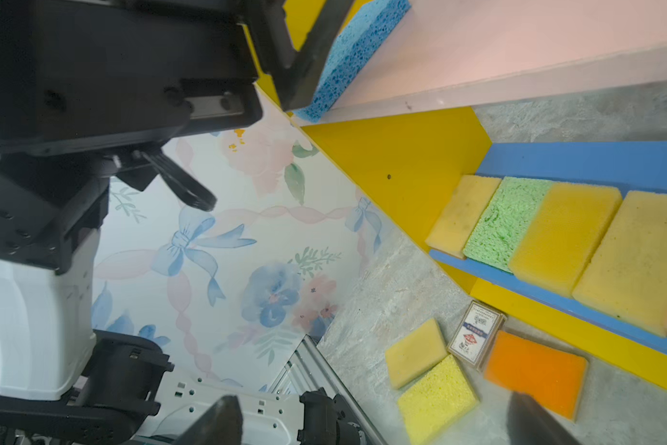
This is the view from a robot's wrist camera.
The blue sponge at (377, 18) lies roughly 25.9 cm from the fingertips.
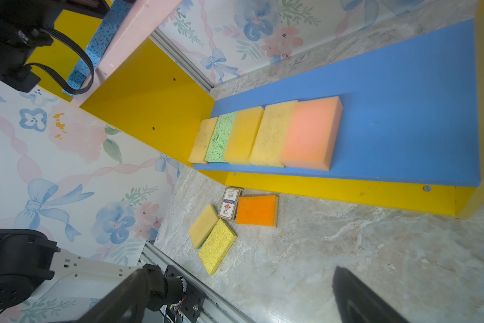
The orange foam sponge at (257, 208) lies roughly 39.1 cm from the fingertips.
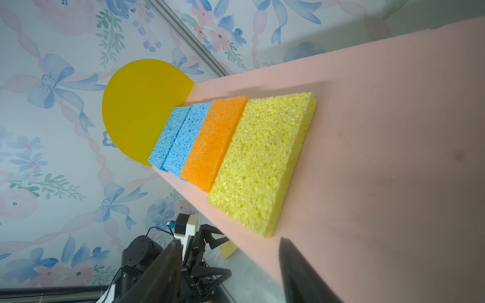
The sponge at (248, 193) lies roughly 6.3 cm from the fingertips.
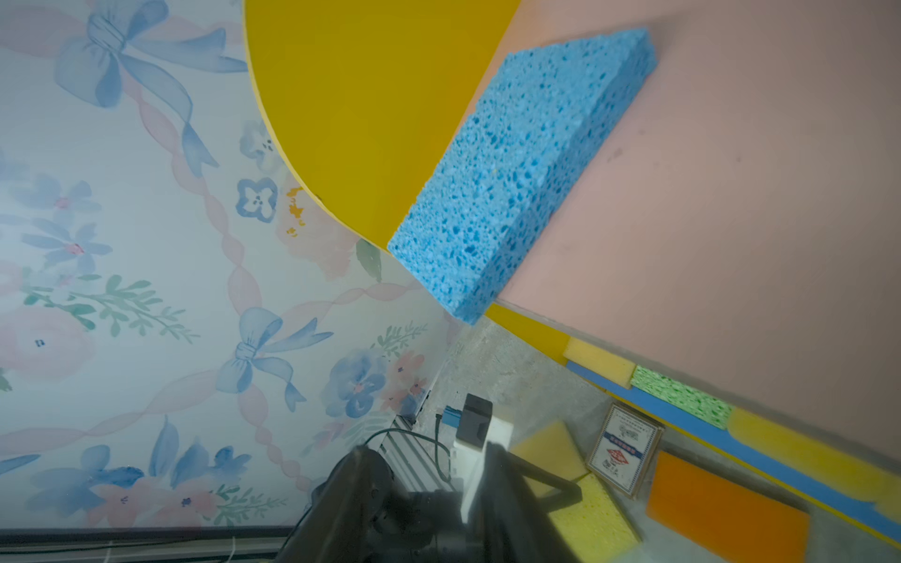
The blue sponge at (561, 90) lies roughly 14.2 cm from the fingertips.
